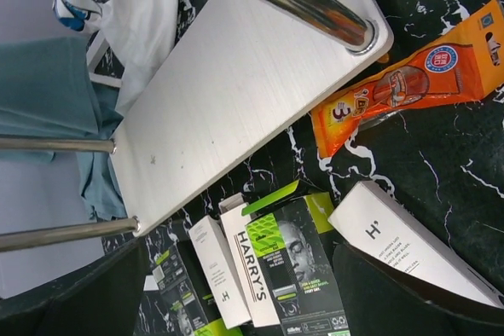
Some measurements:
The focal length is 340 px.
How much farther forward along the gripper's pointing direction is the orange snack packet @ <460, 67> than the fingertips? In cm, please. Reply in plain English.
Answer:
18.4 centimetres in the pointing direction.
How far should the hand move laterally to line up with the orange snack packet @ <460, 67>? In cm, please. Reply in plain English.
Answer:
Just about 18.5 centimetres right.
What is the Euclidean distance from the gripper fingertips to the green-labelled black box @ <293, 238>? In cm, please. Reply in plain English.
Answer:
About 23.6 centimetres straight-line.
